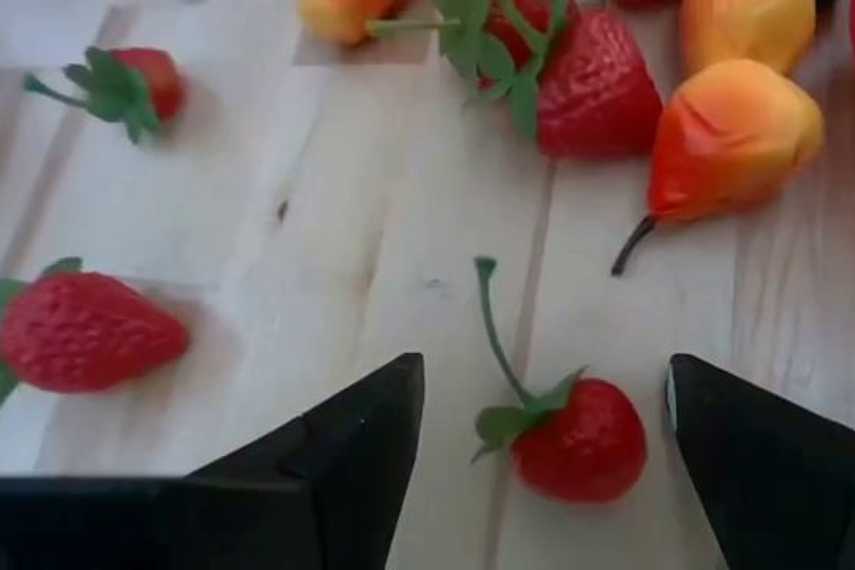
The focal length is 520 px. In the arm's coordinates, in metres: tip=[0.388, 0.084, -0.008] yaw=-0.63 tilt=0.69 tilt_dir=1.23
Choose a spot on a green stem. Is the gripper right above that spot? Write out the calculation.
Green stem: pixel (497, 331)
Where the gripper would land: (554, 379)
Gap right in the image: about -0.013 m
Gap up in the image: about 0.011 m
Image right, in the arm's axes = (cos(yaw), sin(yaw)) = (cos(-0.63), sin(-0.63)) = (0.808, -0.589)
Image up, in the arm's axes = (-sin(yaw), cos(yaw)) = (0.589, 0.808)
Move = gap right * image right + gap up * image up = -0.013 * (0.808, -0.589) + 0.011 * (0.589, 0.808) = (-0.004, 0.017) m
New position = tip + move = (0.388, 0.084) + (-0.004, 0.017) = (0.384, 0.101) m
Length of the move = sqrt((-0.004)^2 + 0.017^2) = 0.017 m
Lined up (within 0.02 m)? 0.017 < 0.02, so yes
